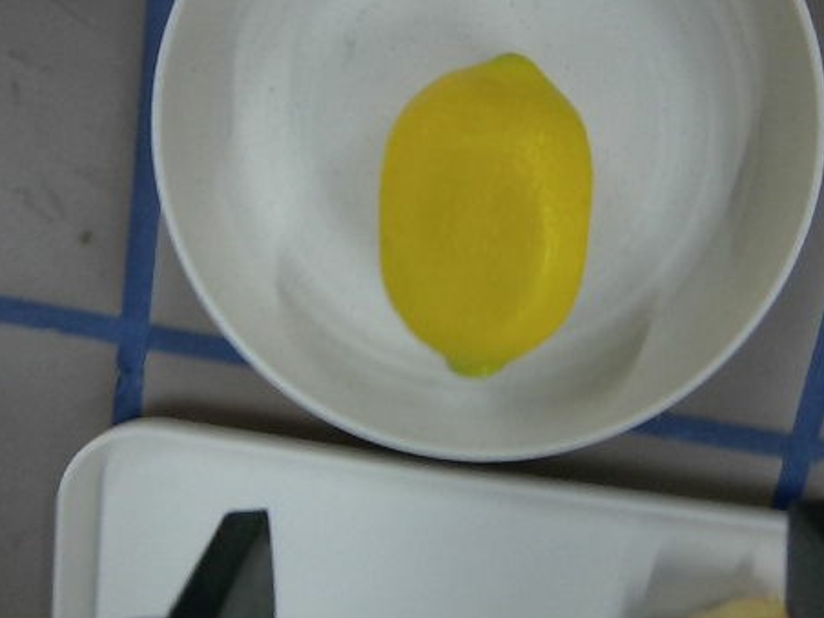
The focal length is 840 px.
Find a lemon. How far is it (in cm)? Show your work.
Pixel: (487, 154)
Edges: (485, 62), (485, 374)
Apparent size = 374 - 62 = 312 px
Physical size ≈ 8.7 cm
Depth = focal length · physical size / apparent size = 840 · 8.7 / 312 = 23.4 cm
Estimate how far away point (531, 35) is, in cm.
26.3
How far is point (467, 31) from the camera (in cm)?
26.3
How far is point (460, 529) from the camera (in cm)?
30.6
